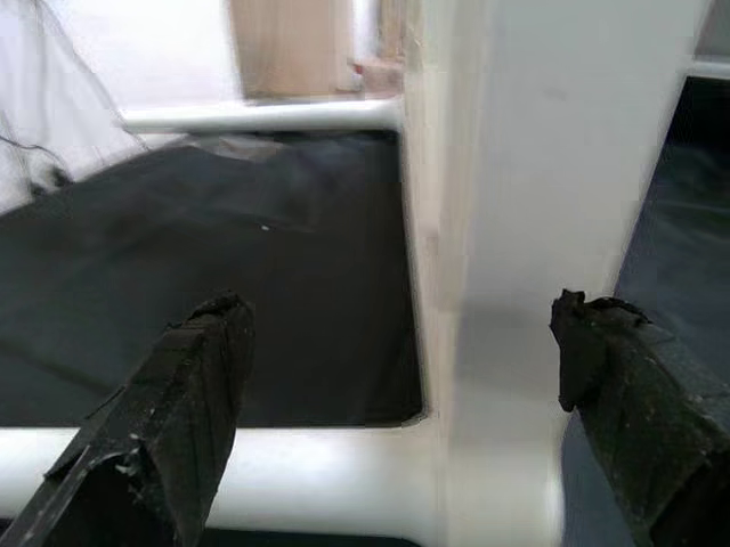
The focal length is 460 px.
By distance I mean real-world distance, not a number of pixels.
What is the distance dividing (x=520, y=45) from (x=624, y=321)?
52mm

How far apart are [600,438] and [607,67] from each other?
0.06m

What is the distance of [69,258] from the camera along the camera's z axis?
1.171ft

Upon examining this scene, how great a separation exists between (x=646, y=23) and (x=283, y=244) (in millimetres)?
319

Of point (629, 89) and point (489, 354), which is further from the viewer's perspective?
point (489, 354)

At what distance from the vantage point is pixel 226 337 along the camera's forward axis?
0.09 m

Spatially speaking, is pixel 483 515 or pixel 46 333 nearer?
pixel 483 515

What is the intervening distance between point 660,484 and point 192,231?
14.95 inches

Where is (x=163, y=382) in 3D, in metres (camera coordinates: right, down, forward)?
(-0.030, 0.017, 0.069)

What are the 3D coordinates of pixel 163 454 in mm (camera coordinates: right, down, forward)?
(-27, 25, 63)

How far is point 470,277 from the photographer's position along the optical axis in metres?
0.10

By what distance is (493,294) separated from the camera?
10.2 centimetres

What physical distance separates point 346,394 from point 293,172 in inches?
12.03

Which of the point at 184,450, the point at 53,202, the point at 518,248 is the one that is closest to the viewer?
the point at 184,450

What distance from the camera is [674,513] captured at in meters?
0.06

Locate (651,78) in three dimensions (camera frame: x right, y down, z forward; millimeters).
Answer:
(49, -32, 78)

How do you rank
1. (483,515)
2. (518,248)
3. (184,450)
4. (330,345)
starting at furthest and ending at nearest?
1. (330,345)
2. (483,515)
3. (518,248)
4. (184,450)

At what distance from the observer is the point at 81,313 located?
0.986 feet

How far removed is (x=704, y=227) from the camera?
39.7 cm

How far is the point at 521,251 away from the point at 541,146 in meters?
0.02

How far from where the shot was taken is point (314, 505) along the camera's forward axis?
0.17 meters

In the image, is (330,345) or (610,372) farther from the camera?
(330,345)

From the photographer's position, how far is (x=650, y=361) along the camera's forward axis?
0.07 meters
